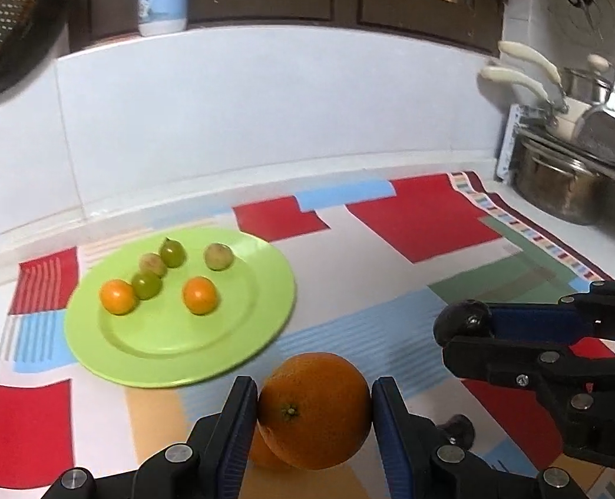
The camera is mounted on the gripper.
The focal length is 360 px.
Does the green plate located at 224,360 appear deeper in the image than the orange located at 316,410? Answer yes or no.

yes

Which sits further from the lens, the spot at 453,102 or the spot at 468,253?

Of the pair the spot at 468,253 and the spot at 453,102, the one farther out is the spot at 453,102.

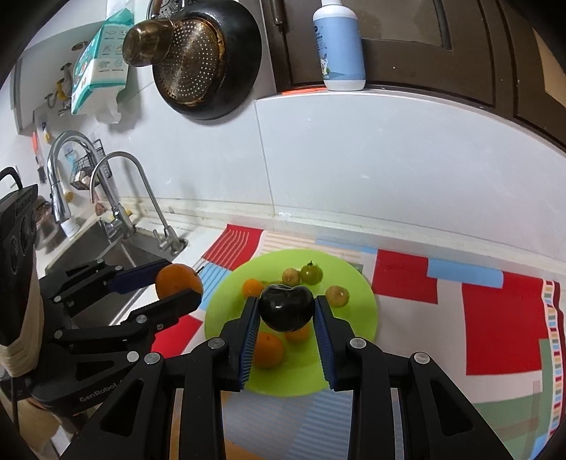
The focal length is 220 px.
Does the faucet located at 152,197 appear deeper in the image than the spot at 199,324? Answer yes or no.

yes

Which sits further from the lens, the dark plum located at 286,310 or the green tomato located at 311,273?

Of the pair the green tomato located at 311,273 and the dark plum located at 286,310, the one farther out is the green tomato.

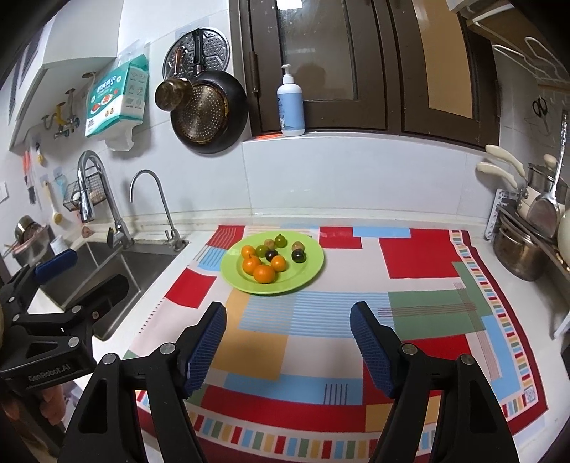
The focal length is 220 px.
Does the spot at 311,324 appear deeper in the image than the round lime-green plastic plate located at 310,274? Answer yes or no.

no

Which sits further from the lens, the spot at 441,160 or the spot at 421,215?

Of the pair the spot at 421,215 and the spot at 441,160, the one farther out is the spot at 421,215.

